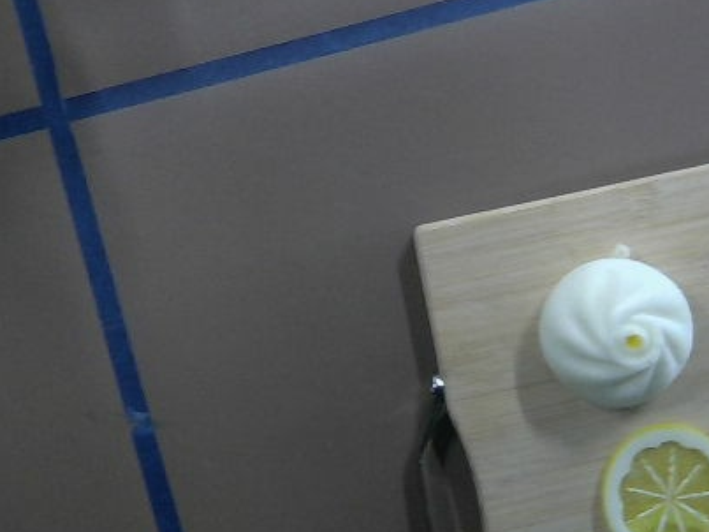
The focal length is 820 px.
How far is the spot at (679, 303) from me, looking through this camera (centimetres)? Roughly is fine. Approximately 31 centimeters.
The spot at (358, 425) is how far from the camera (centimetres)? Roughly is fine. Approximately 35 centimeters.
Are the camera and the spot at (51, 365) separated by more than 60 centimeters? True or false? False.
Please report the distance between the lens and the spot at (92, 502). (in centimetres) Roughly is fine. Approximately 36 centimeters.
